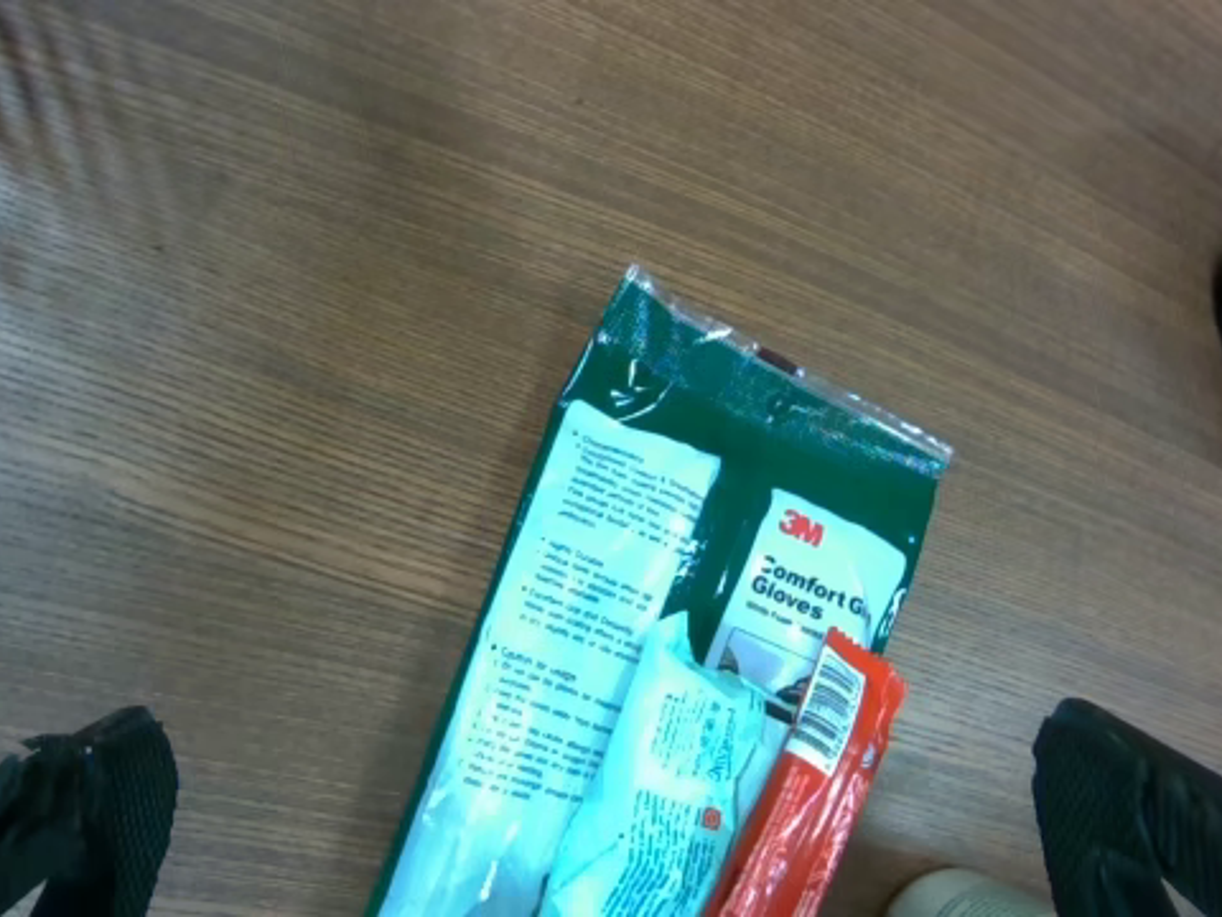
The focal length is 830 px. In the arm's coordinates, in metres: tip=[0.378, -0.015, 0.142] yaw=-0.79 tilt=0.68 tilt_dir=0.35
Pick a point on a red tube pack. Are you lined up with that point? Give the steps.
Red tube pack: at (798, 829)
Where the gripper would land if it went straight down: (433, 653)
Error right in the picture ≈ 0.090 m
Error up in the picture ≈ -0.043 m
Picture right, in the arm's axes = (cos(yaw), sin(yaw)) = (cos(-0.79), sin(-0.79)) = (0.704, -0.710)
Picture up, in the arm's axes = (-sin(yaw), cos(yaw)) = (0.710, 0.704)
Move = error right · picture right + error up · picture up = 0.090 · (0.704, -0.710) + (-0.043) · (0.710, 0.704) = (0.033, -0.094) m
New position = tip + move = (0.378, -0.015) + (0.033, -0.094) = (0.411, -0.109) m
Distance to move = √(0.033² + (-0.094)²) = 0.100 m
Lined up (within 0.02 m)? 0.100 ≥ 0.02, so no
